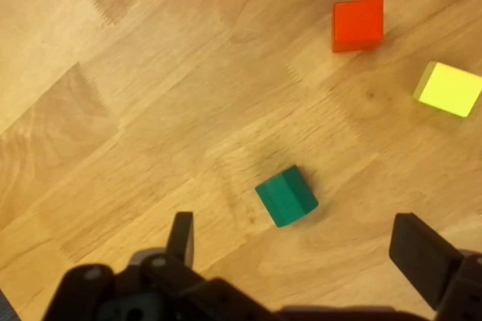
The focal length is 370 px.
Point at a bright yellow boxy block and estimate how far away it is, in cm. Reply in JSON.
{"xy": [451, 90], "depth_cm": 25.6}
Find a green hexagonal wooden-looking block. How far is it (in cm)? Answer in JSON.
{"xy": [286, 197], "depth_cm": 28.3}
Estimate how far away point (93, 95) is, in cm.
35.1
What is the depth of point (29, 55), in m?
0.362
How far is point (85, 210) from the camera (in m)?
0.369
